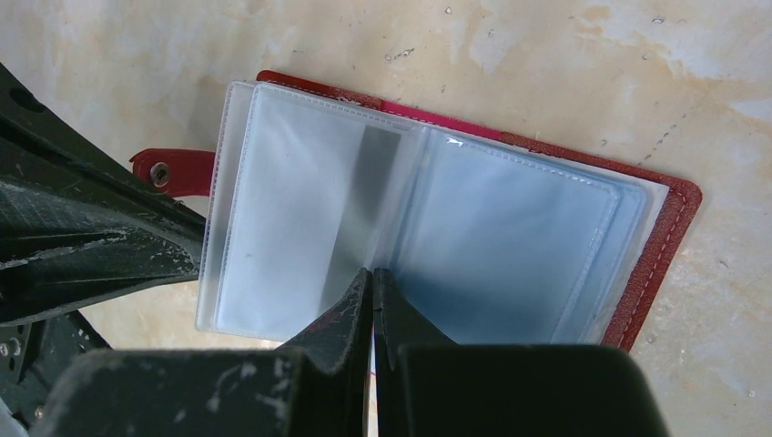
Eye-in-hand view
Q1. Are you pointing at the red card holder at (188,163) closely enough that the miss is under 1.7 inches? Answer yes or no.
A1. No

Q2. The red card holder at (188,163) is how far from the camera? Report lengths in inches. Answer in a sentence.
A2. I'd estimate 6.5 inches.

